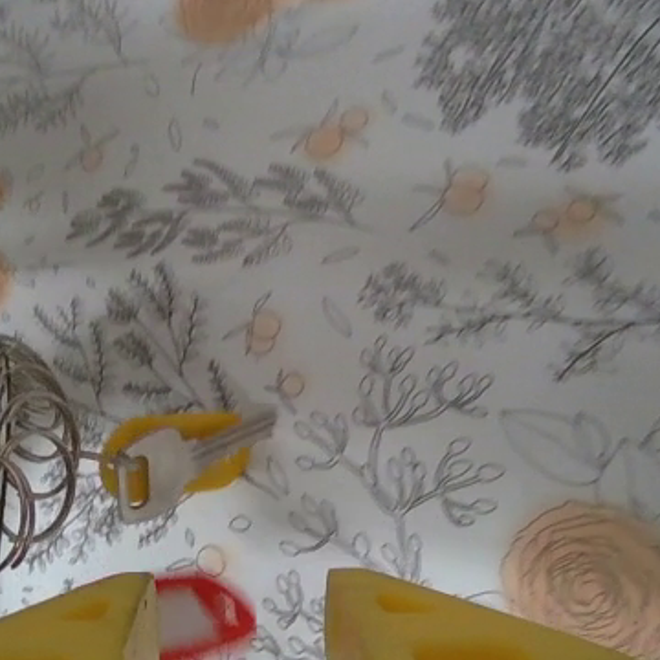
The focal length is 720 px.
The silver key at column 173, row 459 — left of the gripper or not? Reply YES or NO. YES
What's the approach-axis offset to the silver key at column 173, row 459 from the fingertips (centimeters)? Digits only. 7
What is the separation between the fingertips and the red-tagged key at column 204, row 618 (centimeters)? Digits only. 11
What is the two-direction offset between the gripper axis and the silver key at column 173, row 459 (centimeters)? 1 left and 3 down
